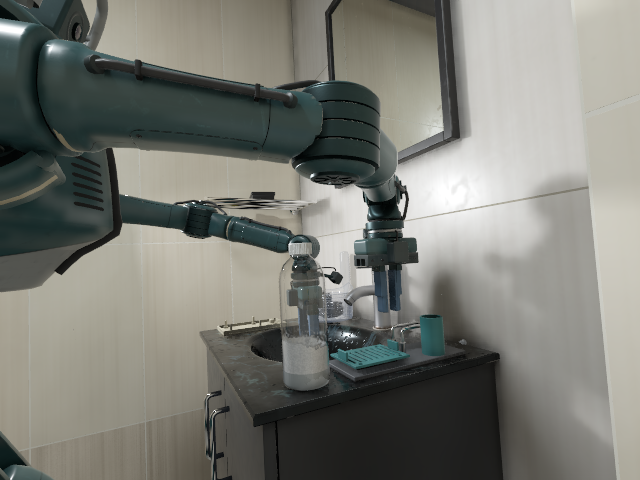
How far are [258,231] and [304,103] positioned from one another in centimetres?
53.9

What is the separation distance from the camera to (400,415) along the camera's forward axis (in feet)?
1.71

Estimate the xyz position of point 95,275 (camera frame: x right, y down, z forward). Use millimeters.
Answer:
(-747, 118, 1102)

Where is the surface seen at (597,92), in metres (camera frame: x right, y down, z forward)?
(0.173, -0.092, 0.206)

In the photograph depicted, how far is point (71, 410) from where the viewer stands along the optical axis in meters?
1.05

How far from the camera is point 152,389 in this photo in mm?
1150

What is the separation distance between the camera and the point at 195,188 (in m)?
1.26

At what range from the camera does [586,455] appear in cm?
49.2

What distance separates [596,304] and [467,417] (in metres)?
0.28

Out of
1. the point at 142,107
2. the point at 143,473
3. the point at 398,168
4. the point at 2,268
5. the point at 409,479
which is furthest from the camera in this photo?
the point at 143,473

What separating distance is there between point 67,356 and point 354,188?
41.66 inches

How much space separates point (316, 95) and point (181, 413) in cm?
126.4

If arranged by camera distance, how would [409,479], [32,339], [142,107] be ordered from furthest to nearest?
[32,339] → [409,479] → [142,107]

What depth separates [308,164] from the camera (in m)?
0.30

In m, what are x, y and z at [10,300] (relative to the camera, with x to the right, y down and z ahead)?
(-0.938, 0.183, 1.004)

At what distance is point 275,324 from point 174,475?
742 mm

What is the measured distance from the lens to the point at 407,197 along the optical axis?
1.974 feet

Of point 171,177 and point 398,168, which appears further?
point 171,177

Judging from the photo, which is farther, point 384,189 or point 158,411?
point 158,411

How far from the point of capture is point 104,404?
3.568 feet

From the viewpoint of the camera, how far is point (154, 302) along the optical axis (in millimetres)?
1172

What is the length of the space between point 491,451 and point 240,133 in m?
0.69
